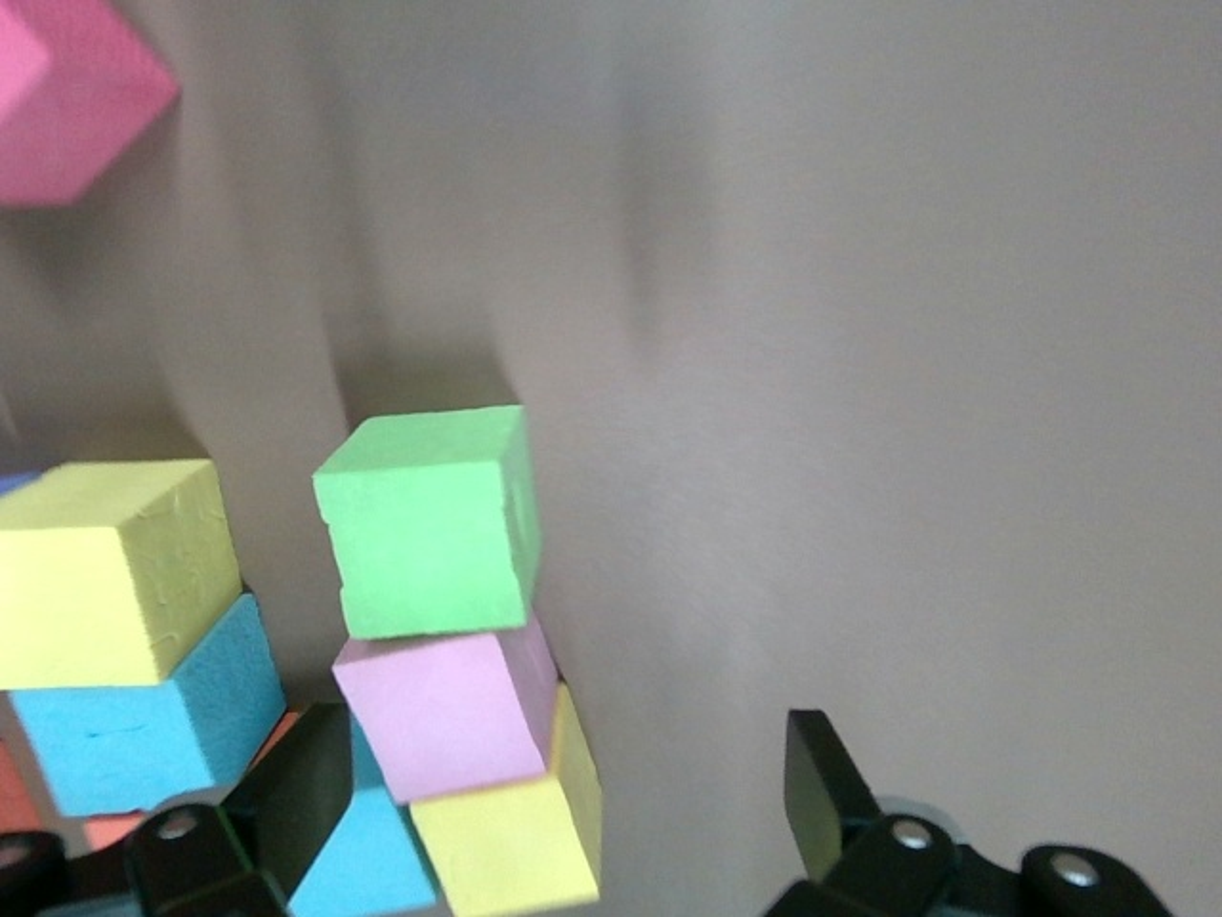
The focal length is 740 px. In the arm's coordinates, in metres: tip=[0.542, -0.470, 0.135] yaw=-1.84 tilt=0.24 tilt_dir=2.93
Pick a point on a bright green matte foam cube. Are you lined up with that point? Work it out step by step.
Bright green matte foam cube: pixel (426, 495)
Spot straight below the gripper: (585, 508)
Gap right in the picture ≈ -0.046 m
Gap up in the picture ≈ 0.031 m
Picture right, in the arm's axes = (cos(yaw), sin(yaw)) = (cos(-1.84), sin(-1.84)) = (-0.266, -0.964)
Picture up, in the arm's axes = (-sin(yaw), cos(yaw)) = (0.964, -0.266)
Move = gap right × picture right + gap up × picture up = -0.046 × (-0.266, -0.964) + 0.031 × (0.964, -0.266) = (0.042, 0.036) m
Target = tip + move = (0.542, -0.470) + (0.042, 0.036) = (0.584, -0.434) m
Length of the move = √(0.042² + 0.036²) = 0.055 m
Lined up (within 0.02 m)? 0.055 ≥ 0.02, so no
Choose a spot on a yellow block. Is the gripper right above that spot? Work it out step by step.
Yellow block: pixel (117, 553)
Spot straight below the gripper: (585, 508)
Gap right in the picture ≈ -0.149 m
Gap up in the picture ≈ 0.012 m (measured in the arm's xy plane; from this camera angle, the point appears below the landing spot)
Picture right, in the arm's axes = (cos(yaw), sin(yaw)) = (cos(-1.84), sin(-1.84)) = (-0.266, -0.964)
Picture up, in the arm's axes = (-sin(yaw), cos(yaw)) = (0.964, -0.266)
Move = gap right × picture right + gap up × picture up = -0.149 × (-0.266, -0.964) + 0.012 × (0.964, -0.266) = (0.051, 0.140) m
Target = tip + move = (0.542, -0.470) + (0.051, 0.140) = (0.593, -0.330) m
Length of the move = √(0.051² + 0.140²) = 0.149 m
Lined up (within 0.02 m)? 0.149 ≥ 0.02, so no
